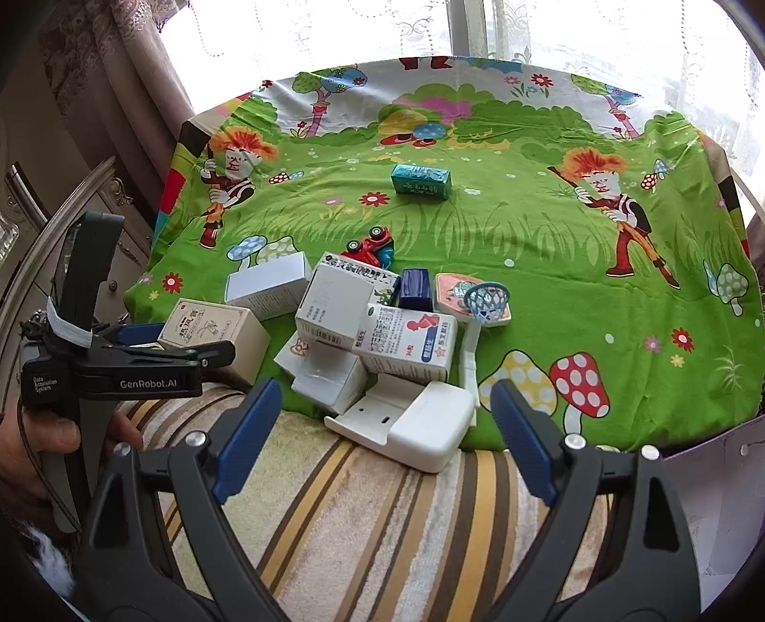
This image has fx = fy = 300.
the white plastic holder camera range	15.2 centimetres
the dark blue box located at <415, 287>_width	2.4 centimetres
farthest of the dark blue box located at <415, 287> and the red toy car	the red toy car
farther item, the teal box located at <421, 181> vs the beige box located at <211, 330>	the teal box
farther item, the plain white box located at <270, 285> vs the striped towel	the plain white box
